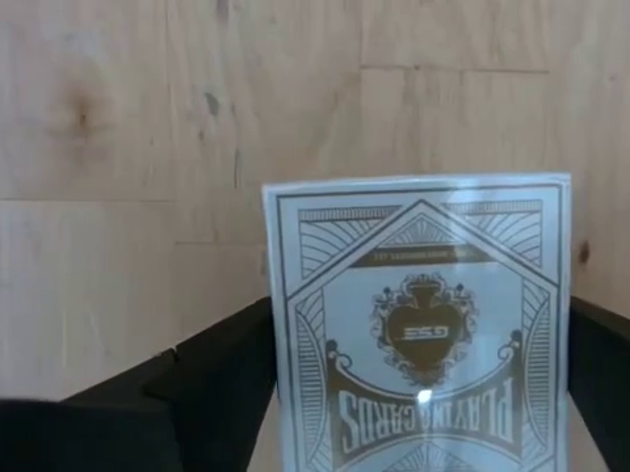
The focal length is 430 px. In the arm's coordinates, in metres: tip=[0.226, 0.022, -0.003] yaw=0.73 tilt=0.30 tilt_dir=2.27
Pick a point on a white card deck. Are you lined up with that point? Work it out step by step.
White card deck: pixel (420, 342)
Spot straight below the gripper: (414, 311)
Gap right in the picture ≈ -0.001 m
Gap up in the picture ≈ -0.002 m
Picture right, in the arm's axes = (cos(yaw), sin(yaw)) = (cos(0.73), sin(0.73)) = (0.745, 0.667)
Picture up, in the arm's axes = (-sin(yaw), cos(yaw)) = (-0.667, 0.745)
Move = gap right × picture right + gap up × picture up = -0.001 × (0.745, 0.667) + (-0.002) × (-0.667, 0.745) = (0.001, -0.002) m
Target = tip + move = (0.226, 0.022) + (0.001, -0.002) = (0.227, 0.020) m
Length of the move = √(0.001² + (-0.002)²) = 0.002 m
Lined up (within 0.02 m)? 0.002 < 0.02, so yes
